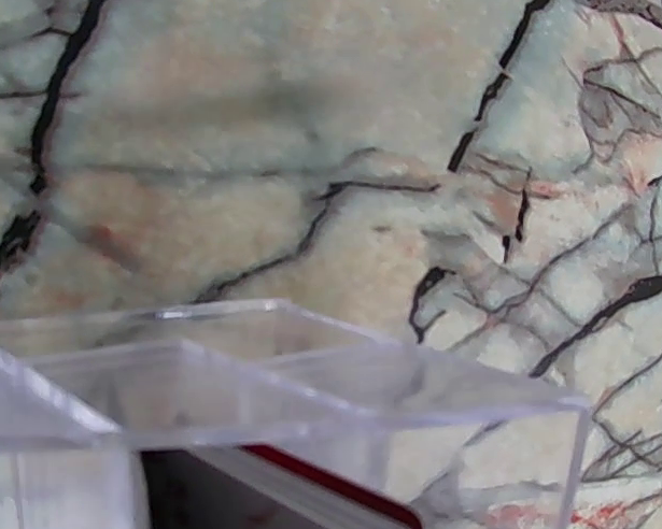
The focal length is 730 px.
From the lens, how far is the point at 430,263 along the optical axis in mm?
161

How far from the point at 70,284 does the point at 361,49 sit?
0.246 feet

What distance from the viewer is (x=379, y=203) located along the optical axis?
153mm

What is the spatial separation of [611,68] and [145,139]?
0.13 metres

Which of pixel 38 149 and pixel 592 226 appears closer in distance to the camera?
pixel 38 149

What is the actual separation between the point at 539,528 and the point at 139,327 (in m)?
0.14

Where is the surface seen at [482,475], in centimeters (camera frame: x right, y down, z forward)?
(4.2, 5.3, 18.0)

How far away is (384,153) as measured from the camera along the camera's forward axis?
151 millimetres

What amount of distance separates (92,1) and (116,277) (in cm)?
5.2

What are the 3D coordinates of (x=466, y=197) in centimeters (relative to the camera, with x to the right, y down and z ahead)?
(3.1, -1.5, 16.3)

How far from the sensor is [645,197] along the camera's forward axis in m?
0.19

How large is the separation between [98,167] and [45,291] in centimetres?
2.5

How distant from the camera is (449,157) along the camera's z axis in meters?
0.16

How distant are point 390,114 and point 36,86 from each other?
2.83 inches

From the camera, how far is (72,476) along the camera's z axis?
0.410 feet

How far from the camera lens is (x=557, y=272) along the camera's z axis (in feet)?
0.59

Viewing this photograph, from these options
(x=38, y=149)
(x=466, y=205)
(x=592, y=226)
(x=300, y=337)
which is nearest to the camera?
(x=38, y=149)

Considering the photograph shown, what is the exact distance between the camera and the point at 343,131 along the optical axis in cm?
14.6

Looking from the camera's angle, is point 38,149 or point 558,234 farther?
point 558,234

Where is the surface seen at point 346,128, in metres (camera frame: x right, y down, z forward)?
(0.004, -0.028, 0.146)

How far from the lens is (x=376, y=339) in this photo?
0.512ft

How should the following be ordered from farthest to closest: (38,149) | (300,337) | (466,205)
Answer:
(466,205) → (300,337) → (38,149)

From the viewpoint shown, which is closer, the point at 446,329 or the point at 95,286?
the point at 95,286
